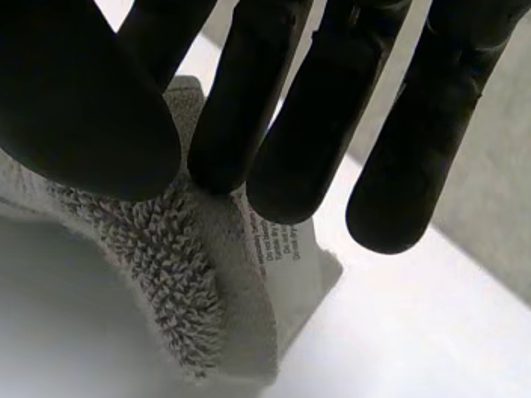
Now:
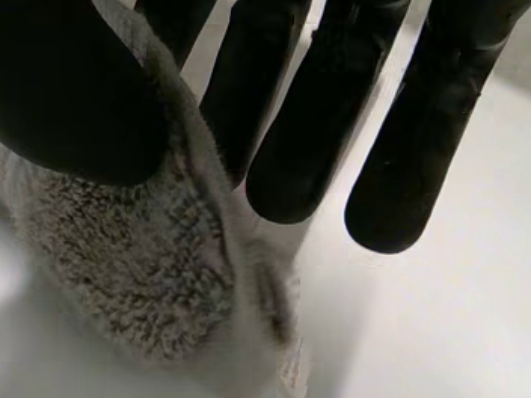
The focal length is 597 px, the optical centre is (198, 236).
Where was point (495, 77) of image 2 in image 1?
out of view
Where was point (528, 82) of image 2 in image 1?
out of view
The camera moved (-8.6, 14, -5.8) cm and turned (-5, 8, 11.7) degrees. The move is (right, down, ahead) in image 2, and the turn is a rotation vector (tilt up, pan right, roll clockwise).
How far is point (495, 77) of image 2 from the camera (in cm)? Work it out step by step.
In image 1: out of view, so can't triangulate
Depth by eye ≈ 64.1 cm
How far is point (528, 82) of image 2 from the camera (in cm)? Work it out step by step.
In image 1: out of view, so can't triangulate
Depth by eye ≈ 63.2 cm
